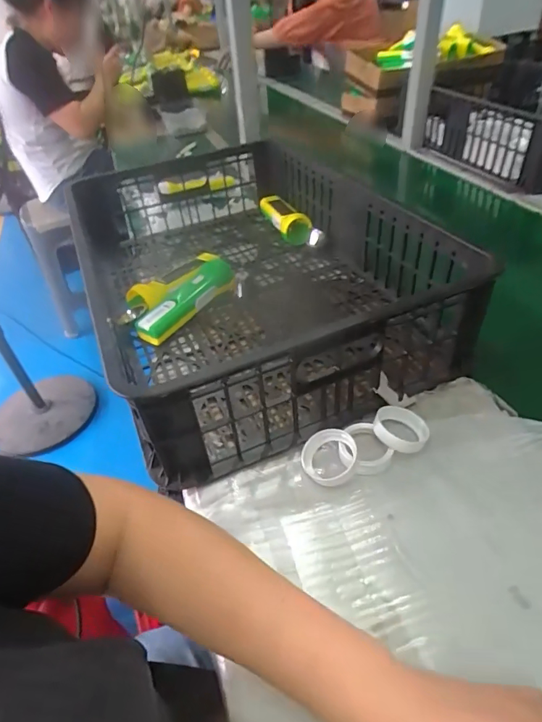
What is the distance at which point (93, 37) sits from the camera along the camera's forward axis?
1.65 meters

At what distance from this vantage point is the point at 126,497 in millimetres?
314

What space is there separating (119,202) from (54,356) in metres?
1.03

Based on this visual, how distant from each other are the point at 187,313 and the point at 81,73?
6.112 feet

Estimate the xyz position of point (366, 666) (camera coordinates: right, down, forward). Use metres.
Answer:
(0.055, 0.176, 0.254)

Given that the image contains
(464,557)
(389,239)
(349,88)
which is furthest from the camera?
(349,88)

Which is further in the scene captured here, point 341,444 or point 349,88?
point 349,88

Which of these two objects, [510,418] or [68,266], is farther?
[68,266]

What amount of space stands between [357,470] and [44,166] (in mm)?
1569

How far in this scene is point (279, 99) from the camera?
77.29 inches

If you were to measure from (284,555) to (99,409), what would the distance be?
56.84 inches

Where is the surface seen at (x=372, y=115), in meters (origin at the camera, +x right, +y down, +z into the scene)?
(0.337, -0.817, 1.458)

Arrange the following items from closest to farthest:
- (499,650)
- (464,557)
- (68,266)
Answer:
1. (499,650)
2. (464,557)
3. (68,266)

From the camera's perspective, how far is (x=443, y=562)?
0.35 metres

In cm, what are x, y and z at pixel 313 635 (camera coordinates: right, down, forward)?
(2.6, 16.6, 26.5)

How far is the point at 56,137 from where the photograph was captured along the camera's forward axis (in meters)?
1.46

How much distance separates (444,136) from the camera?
116.3 centimetres

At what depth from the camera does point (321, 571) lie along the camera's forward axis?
35.2cm

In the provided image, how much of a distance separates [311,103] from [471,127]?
762 millimetres

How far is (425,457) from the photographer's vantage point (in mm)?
422

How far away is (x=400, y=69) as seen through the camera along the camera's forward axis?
1305 mm

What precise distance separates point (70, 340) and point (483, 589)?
1893mm

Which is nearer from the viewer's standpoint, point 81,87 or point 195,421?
point 195,421
